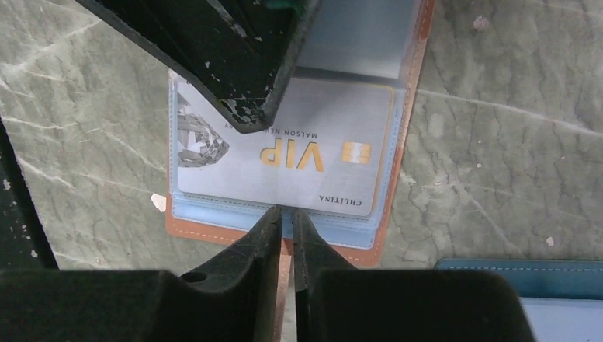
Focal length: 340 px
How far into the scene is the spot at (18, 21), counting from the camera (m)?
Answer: About 0.151 meters
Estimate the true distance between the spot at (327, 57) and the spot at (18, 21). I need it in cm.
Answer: About 14.2 centimeters
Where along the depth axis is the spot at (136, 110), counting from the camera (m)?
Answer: About 0.155 meters
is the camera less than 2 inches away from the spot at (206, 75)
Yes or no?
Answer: No
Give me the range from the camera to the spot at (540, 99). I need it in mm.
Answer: About 134 millimeters
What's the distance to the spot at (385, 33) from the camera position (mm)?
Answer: About 133 millimeters
